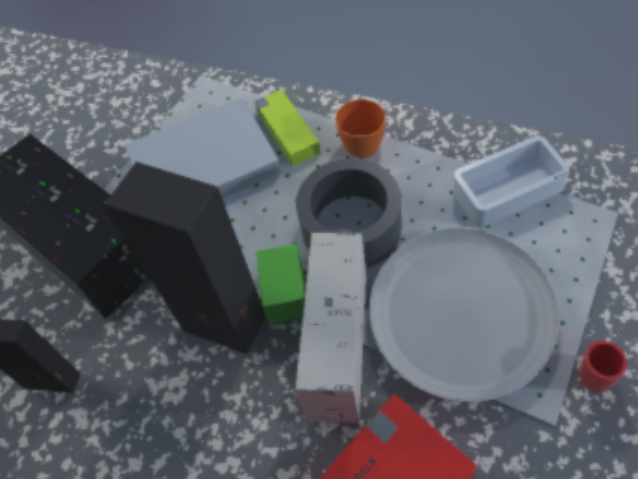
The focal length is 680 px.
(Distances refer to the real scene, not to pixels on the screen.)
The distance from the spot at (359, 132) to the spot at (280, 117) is 9.1 centimetres.
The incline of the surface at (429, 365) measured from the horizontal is 1 degree.
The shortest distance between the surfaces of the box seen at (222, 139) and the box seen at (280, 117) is 1.0 centimetres.
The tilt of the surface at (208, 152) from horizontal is 0 degrees.
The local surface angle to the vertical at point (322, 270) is 90 degrees.
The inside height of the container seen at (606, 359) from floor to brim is 3.0 centimetres.
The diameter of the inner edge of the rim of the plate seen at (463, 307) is 17.2 centimetres.
